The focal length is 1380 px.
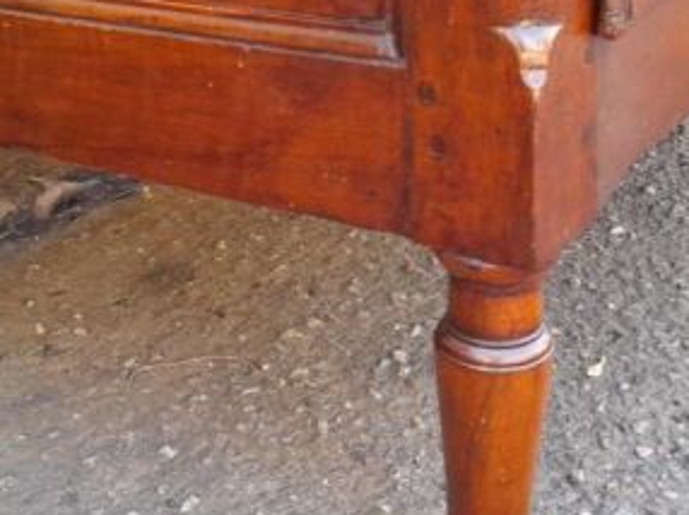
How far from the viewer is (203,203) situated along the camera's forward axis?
5.57 feet

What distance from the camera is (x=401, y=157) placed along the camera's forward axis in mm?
772

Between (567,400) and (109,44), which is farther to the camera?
(567,400)

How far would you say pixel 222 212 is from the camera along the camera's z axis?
5.47 ft

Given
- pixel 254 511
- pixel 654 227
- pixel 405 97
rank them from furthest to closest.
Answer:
pixel 654 227
pixel 254 511
pixel 405 97

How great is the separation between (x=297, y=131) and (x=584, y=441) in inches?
20.3

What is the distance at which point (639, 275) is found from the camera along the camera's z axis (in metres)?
1.48

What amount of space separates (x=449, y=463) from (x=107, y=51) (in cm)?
34

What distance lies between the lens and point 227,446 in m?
1.22

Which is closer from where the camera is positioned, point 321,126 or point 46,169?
point 321,126

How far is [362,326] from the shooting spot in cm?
141

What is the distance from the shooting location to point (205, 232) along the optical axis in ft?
5.32

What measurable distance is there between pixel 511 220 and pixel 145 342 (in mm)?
721

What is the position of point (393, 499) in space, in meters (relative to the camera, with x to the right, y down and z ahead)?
(0.04, 0.20, 1.13)

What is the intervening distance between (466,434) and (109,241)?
865mm

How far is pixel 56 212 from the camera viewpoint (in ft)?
5.64

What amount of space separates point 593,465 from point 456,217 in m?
0.47

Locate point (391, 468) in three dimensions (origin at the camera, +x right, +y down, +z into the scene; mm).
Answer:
(40, 178, 1173)

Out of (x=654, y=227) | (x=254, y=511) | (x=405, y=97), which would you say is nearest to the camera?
(x=405, y=97)

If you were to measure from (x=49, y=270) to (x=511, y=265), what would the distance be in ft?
2.95

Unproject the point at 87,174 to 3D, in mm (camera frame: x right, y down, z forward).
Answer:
(-338, -110, 1819)

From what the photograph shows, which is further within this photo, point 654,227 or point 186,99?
point 654,227

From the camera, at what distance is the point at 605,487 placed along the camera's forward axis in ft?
3.73
